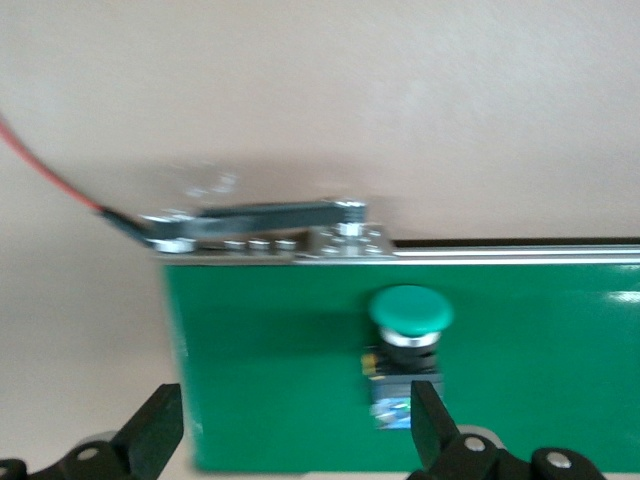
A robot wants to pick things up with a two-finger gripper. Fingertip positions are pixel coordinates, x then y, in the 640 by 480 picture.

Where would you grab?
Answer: [[347, 362], [456, 372]]

